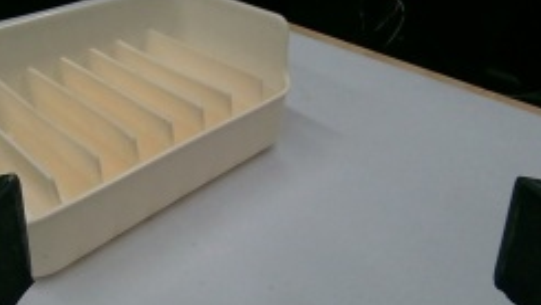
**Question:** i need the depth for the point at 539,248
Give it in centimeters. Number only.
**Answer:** 8.7

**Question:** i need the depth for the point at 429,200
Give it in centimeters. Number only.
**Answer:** 33.4

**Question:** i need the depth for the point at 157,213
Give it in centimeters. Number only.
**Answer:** 29.8

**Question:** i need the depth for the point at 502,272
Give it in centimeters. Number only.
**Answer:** 9.6

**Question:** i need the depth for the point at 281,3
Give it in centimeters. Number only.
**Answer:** 151.7

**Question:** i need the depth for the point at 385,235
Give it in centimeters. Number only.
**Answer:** 30.2

